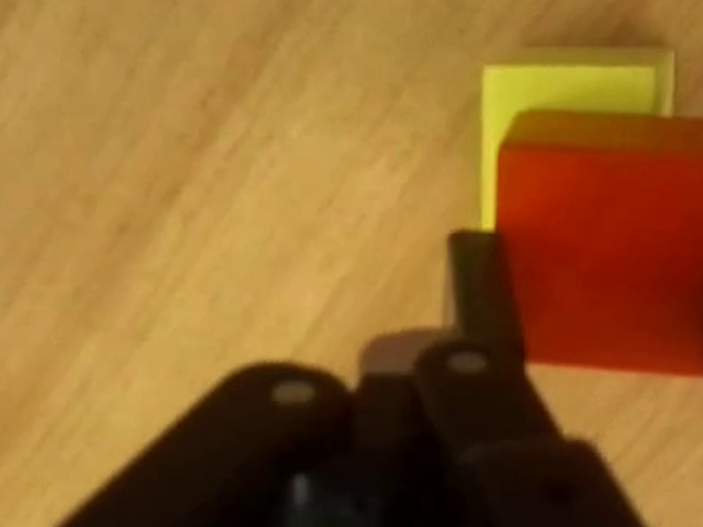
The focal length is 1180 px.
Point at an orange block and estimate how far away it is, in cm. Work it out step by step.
Position in the image: (613, 182)
Opposite edges: (606, 368), (619, 116)
Size in the image = sqrt((619 - 606)^2 + (368 - 116)^2) = 252 px
Actual size: about 3.8 cm
Distance from the camera = focal length * actual size / size in the image = 1180 * 3.8 / 252 = 17.8 cm
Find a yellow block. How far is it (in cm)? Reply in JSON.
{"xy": [549, 78], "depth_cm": 19.2}
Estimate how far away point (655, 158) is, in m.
0.17
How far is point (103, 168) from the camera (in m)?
0.23
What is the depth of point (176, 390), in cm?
24.2
